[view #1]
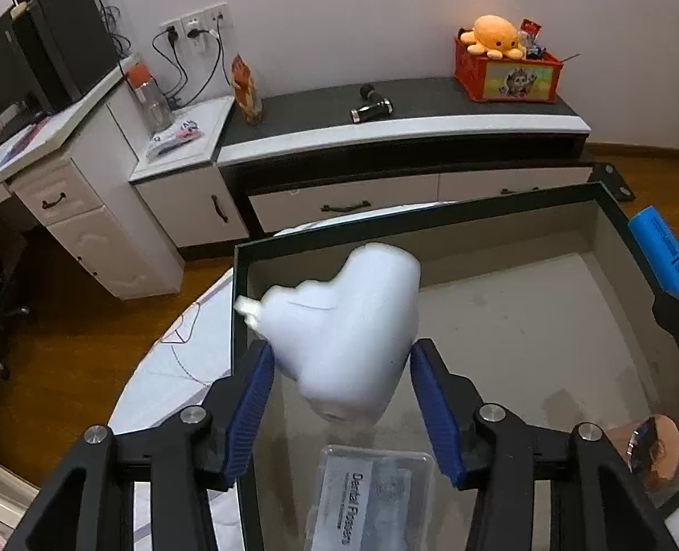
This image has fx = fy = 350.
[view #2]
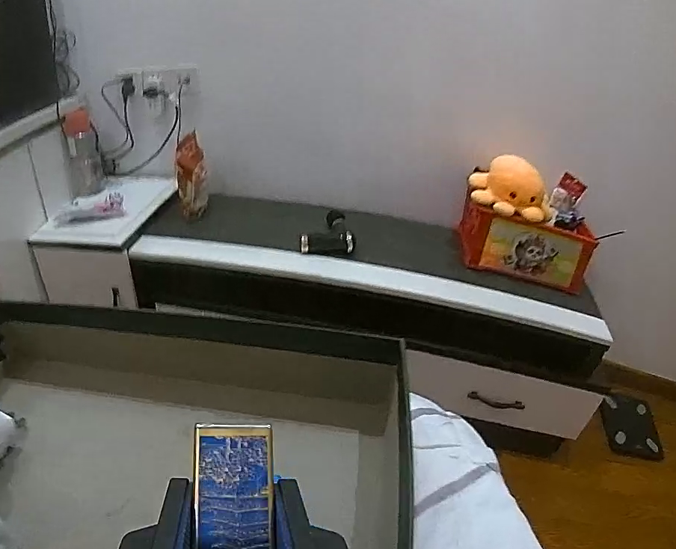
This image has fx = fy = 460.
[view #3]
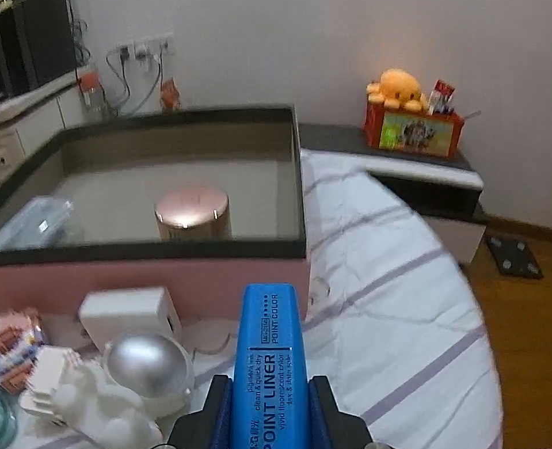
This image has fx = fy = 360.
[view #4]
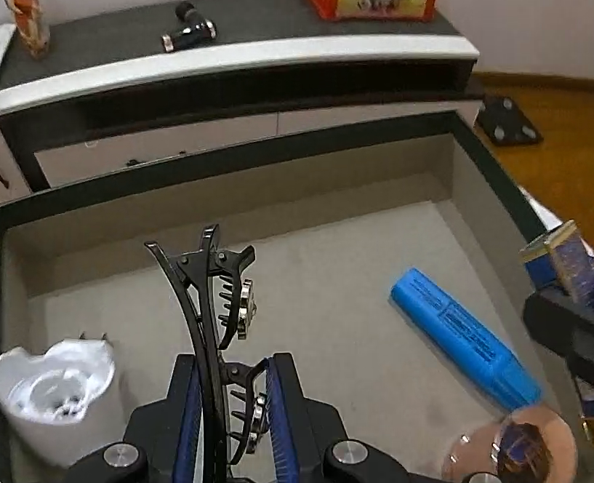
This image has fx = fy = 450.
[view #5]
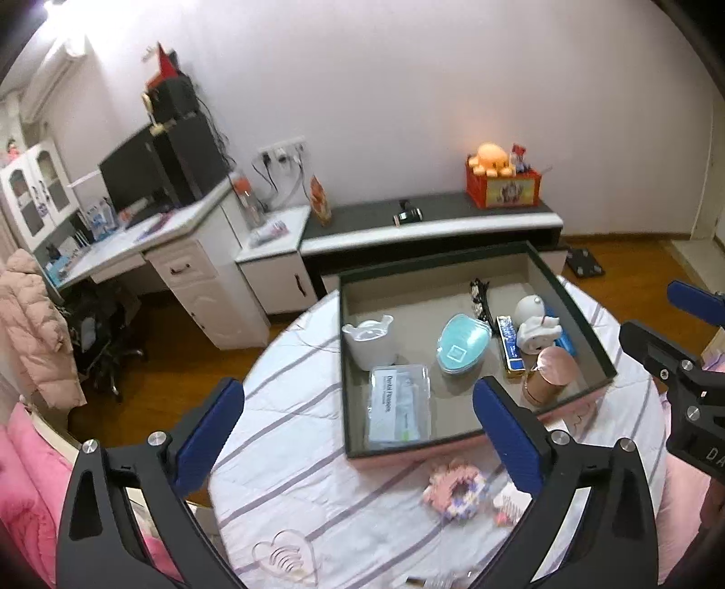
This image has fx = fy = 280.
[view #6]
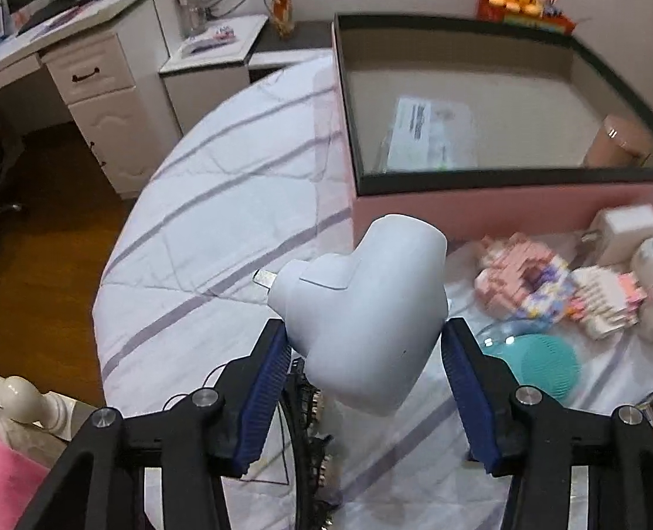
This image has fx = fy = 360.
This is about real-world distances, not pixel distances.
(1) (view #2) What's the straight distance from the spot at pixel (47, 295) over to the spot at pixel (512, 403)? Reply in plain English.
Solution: Best guess: 128.2 cm.
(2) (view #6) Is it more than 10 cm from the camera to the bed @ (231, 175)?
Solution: yep
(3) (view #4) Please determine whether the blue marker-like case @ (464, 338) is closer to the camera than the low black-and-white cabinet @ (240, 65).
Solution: yep
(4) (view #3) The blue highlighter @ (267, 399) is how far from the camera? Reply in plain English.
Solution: I'd estimate 9.4 cm.
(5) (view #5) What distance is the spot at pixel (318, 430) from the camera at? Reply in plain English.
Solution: Estimated at 27.8 cm.
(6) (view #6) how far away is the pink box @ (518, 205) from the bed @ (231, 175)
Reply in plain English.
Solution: Somewhere around 19.4 cm.
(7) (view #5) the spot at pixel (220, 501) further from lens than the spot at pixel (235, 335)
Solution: nope
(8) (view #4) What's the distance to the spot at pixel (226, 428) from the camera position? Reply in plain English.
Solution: The spot at pixel (226, 428) sits about 10.8 cm away.
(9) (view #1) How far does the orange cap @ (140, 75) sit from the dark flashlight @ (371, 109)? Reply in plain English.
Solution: Best guess: 76.9 cm.
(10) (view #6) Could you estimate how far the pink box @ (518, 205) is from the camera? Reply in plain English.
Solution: It's roughly 18.4 cm from the lens.
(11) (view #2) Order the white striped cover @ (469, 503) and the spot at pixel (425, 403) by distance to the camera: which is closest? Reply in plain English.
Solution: That's the white striped cover @ (469, 503).
